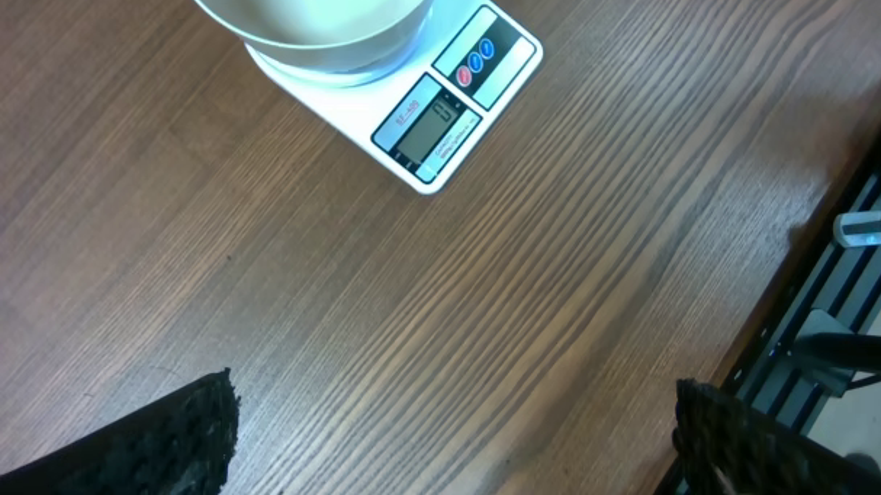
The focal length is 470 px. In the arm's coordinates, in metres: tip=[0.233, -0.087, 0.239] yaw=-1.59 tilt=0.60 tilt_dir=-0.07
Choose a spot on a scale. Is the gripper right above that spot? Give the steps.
Scale: at (417, 105)
Where the gripper would land: (452, 330)
Gap right in the picture ~ -0.028 m
Gap up in the picture ~ 0.163 m
Picture right, in the arm's axes = (cos(yaw), sin(yaw)) = (cos(-1.59), sin(-1.59)) = (-0.019, -1.000)
Picture up, in the arm's axes = (-sin(yaw), cos(yaw)) = (1.000, -0.019)
Move = gap right * picture right + gap up * picture up = -0.028 * (-0.019, -1.000) + 0.163 * (1.000, -0.019) = (0.164, 0.025) m
Goal = tip + move = (0.233, -0.087) + (0.164, 0.025) = (0.397, -0.062) m
Length of the move = sqrt(0.164**2 + 0.025**2) = 0.166 m
Lined up (within 0.02 m)? 0.166 >= 0.02, so no
